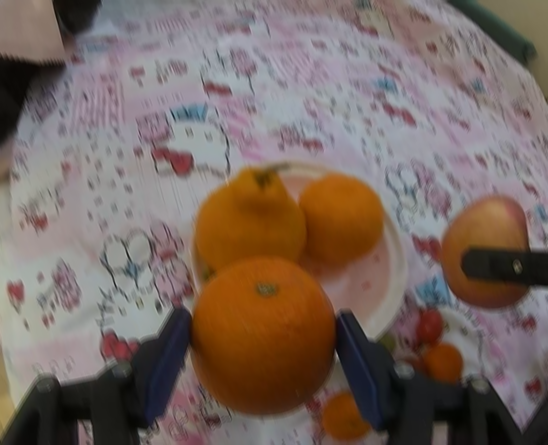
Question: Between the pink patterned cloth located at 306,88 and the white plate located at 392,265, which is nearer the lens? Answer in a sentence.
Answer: Depth-wise, of the white plate located at 392,265 and the pink patterned cloth located at 306,88, the nearer is the white plate.

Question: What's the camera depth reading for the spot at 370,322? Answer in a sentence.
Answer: Measured from the camera, the spot at 370,322 is 8.5 inches away.

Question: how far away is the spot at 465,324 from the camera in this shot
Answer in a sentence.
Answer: The camera sees the spot at 465,324 at a depth of 9.3 inches.

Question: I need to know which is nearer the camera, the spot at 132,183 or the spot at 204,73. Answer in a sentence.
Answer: Of the spot at 132,183 and the spot at 204,73, the lower depth value goes to the spot at 132,183.

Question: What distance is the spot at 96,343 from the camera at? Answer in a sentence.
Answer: In camera coordinates, the spot at 96,343 has a depth of 7.2 inches.

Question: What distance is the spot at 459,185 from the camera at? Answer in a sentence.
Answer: The camera is separated from the spot at 459,185 by 12.8 inches.

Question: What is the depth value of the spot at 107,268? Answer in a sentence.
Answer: By my estimate, the spot at 107,268 is 8.7 inches from the camera.

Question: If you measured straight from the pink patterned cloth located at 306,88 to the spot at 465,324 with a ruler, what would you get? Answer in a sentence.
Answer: The pink patterned cloth located at 306,88 and the spot at 465,324 sit about 15.1 inches from each other.

